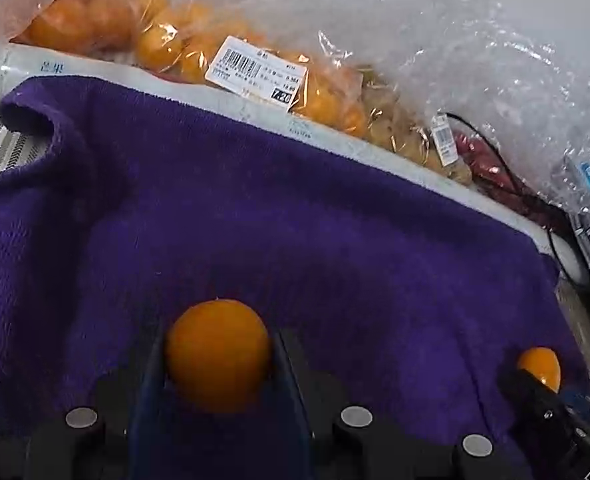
distance from camera to the surface at [326, 347] in centimetres? Digits only. 17.6
Is a purple towel visible? (Y/N) Y
How far from the round orange fruit at [218, 355] is the surface at [290, 224] in centimetres? Digits only. 10.9
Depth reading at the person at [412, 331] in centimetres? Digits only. No person in view
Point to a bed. Not in this picture
